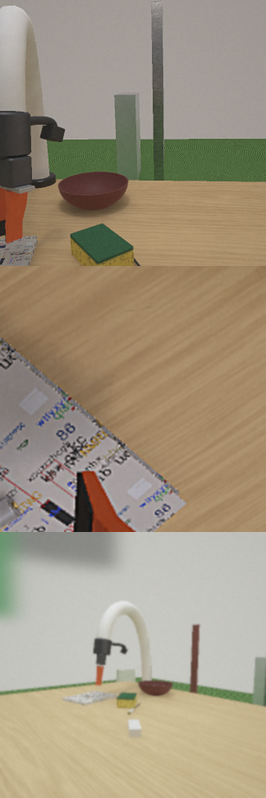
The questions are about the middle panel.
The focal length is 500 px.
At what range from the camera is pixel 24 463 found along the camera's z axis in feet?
0.668

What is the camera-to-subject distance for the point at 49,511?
8.58 inches

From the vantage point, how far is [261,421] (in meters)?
0.244

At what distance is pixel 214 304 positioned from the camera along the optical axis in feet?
0.687

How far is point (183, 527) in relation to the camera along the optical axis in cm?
26.0

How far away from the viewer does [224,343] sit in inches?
8.61
